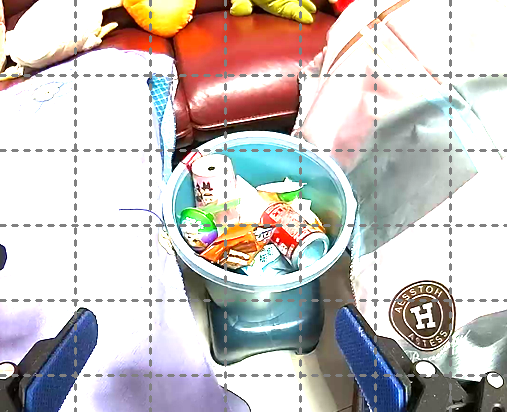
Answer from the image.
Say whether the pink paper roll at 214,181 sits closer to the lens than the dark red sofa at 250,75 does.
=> Yes
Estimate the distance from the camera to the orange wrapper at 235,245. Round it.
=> Maybe 31 cm.
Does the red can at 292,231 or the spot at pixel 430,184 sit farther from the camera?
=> I'd go with the red can at 292,231.
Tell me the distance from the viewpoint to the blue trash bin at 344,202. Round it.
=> Somewhere near 35 cm.
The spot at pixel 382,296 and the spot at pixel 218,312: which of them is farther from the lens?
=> The spot at pixel 218,312, it's more distant.
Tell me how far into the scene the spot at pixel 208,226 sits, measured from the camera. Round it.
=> 34 cm, roughly.
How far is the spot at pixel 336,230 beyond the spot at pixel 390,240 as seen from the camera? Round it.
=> The spot at pixel 336,230 is 6 cm farther back.
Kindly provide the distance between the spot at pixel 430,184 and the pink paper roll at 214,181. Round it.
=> Straight line: 26 cm.
